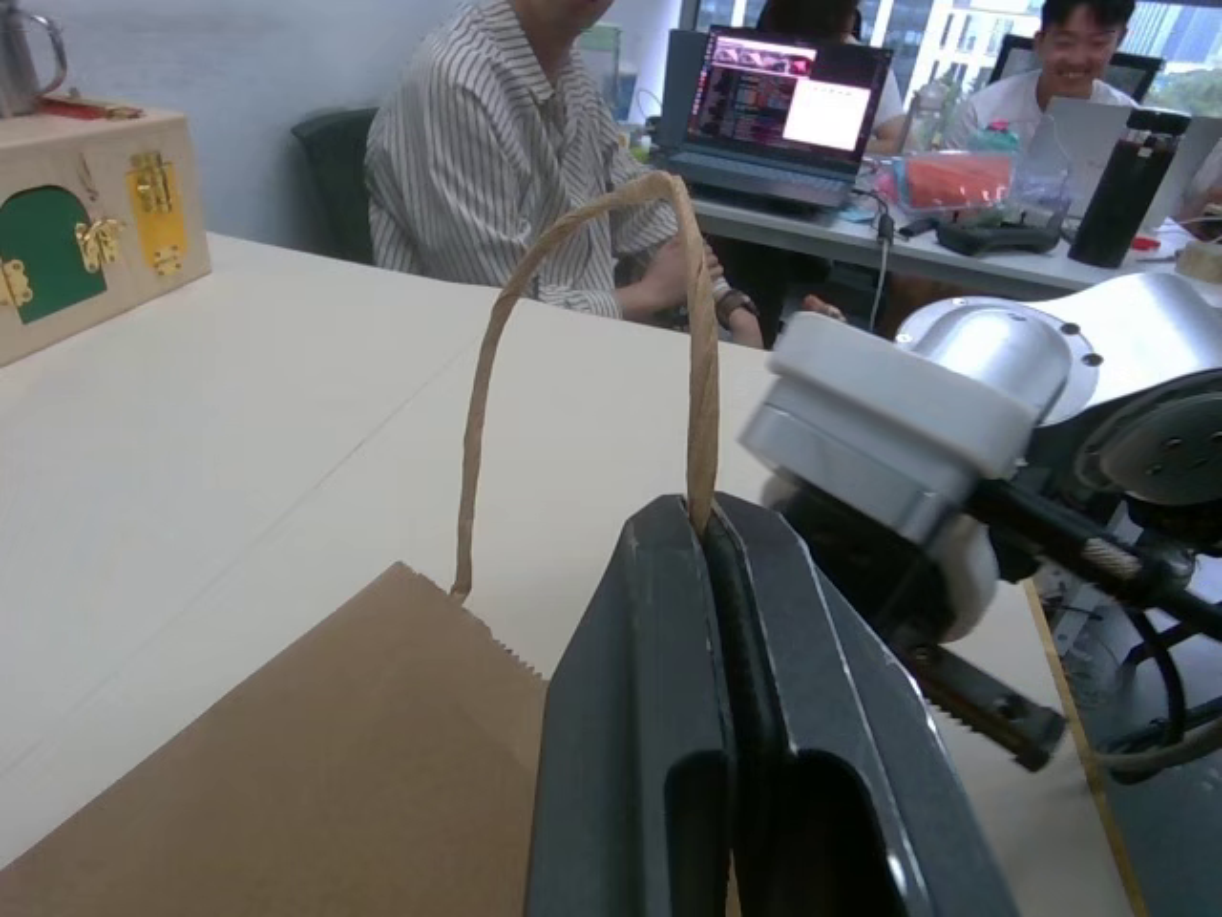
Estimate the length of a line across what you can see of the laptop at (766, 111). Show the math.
Actual size: about 30.0 cm
Edge pixels: (695, 96), (869, 133)
Size in the image = sqrt((869 - 695)^2 + (133 - 96)^2) = 178 px
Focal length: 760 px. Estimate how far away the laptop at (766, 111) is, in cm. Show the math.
Distance = focal length * actual size / size in the image = 760 * 30.0 / 178 = 128.1 cm
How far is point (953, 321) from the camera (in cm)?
22.1
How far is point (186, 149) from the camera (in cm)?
69.0
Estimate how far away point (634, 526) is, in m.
0.082
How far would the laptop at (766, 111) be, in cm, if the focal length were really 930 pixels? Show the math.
Distance = focal length * actual size / size in the image = 930 * 30.0 / 178 = 156.7 cm
